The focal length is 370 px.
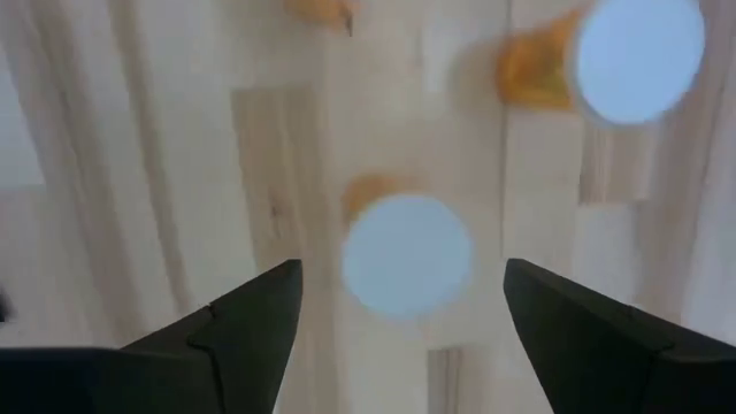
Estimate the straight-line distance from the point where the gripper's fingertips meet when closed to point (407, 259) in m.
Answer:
0.020

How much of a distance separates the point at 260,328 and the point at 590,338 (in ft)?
0.211

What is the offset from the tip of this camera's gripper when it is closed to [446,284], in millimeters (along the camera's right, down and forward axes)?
(17, 8, 24)

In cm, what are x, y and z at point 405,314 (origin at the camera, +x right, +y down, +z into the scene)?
(1.3, 3.8, 13.5)

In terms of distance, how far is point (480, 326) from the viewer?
0.721 feet

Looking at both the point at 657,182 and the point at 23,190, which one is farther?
the point at 657,182

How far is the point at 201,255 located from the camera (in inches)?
7.40

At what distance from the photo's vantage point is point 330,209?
19.0 centimetres

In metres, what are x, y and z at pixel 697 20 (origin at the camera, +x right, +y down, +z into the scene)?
(0.107, -0.062, 0.121)

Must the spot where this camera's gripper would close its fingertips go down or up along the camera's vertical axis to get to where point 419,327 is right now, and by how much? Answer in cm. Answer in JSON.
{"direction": "down", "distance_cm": 4.9}

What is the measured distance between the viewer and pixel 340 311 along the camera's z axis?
0.206m

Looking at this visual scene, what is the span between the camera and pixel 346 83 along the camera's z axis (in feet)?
0.576

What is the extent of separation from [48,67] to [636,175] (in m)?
0.294

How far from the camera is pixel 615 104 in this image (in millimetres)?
125

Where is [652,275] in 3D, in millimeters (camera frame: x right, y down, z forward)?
(173, 41, 226)

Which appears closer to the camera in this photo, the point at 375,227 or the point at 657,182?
the point at 375,227

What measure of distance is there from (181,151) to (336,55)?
85 millimetres

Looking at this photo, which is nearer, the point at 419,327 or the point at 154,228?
the point at 154,228

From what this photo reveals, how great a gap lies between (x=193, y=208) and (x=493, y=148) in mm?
154

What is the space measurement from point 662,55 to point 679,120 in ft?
0.350

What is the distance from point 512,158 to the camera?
0.195 metres

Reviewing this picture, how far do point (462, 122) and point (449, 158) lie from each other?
19mm

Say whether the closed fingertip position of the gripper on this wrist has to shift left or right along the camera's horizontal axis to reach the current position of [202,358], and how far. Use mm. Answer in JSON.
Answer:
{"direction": "left", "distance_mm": 36}

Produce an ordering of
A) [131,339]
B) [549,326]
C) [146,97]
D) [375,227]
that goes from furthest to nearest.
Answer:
1. [131,339]
2. [146,97]
3. [375,227]
4. [549,326]

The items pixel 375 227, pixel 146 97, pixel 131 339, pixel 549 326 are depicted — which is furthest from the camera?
pixel 131 339

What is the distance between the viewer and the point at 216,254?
0.189 meters

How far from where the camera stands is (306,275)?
7.78 inches
